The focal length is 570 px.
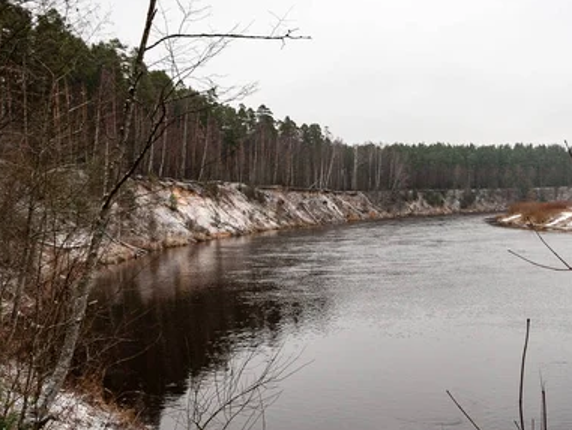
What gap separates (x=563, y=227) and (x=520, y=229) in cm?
352

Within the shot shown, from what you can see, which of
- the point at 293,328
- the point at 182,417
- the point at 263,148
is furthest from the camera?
the point at 263,148

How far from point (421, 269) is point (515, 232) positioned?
2298cm

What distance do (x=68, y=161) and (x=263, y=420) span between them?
17.3 ft

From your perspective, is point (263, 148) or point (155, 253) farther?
point (263, 148)

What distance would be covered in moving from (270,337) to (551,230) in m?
38.3

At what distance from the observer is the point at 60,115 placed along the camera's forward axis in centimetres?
572

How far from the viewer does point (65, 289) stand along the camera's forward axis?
17.9 ft

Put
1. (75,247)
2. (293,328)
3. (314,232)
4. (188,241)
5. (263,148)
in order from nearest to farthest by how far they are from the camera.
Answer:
(75,247), (293,328), (188,241), (314,232), (263,148)

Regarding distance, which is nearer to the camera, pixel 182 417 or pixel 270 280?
pixel 182 417

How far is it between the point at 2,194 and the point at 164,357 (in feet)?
25.7

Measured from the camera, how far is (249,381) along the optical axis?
11838 mm

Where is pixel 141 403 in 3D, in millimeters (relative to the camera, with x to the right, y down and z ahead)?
(-2683, 3536, 10957)

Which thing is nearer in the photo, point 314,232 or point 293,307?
point 293,307

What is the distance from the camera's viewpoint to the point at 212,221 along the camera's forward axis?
46.8 metres

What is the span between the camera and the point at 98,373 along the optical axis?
1100 centimetres

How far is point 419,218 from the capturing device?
72262 mm

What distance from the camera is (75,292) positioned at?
555 centimetres

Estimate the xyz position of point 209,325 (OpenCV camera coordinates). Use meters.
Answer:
(-2.14, 3.13, 16.41)

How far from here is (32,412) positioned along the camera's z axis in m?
5.67

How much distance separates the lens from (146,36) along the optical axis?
16.8ft

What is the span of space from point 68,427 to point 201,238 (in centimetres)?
3481

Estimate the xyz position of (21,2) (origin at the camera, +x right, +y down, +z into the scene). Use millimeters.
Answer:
(-2110, -1705, 4830)
